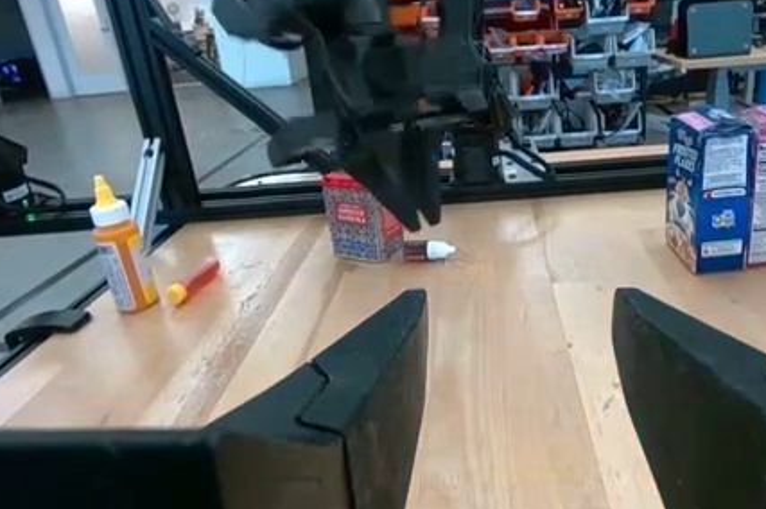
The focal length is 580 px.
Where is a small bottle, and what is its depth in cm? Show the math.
Pixel: (119, 237)
Opposite edges: (96, 176), (141, 308)
Span in the image = sqrt((141 - 96)^2 + (308 - 176)^2) = 139 px
Actual span ≈ 11.9 cm
Depth = focal length * actual span / span in the image = 580 * 11.9 / 139 = 49.7 cm
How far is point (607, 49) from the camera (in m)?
2.18
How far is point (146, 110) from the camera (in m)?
0.65
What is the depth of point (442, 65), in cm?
40.7
